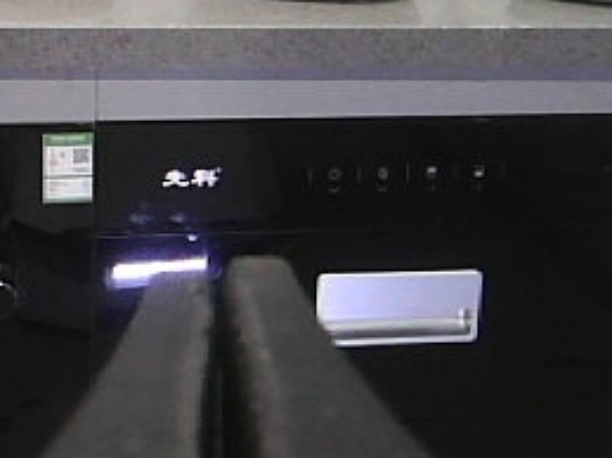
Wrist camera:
**Question:** Give the depth of the spot at (457, 102) relative to the camera. Measure in centimetres. Roughly is fine. Just the number.
**Answer:** 110

**Question:** What's the distance to the spot at (405, 164) from the camera position in centimetres? Roughly is fine. Just the number.
**Answer:** 111

**Question:** More than 85 cm between the camera and the spot at (275, 8)? True or false?
**Answer:** true

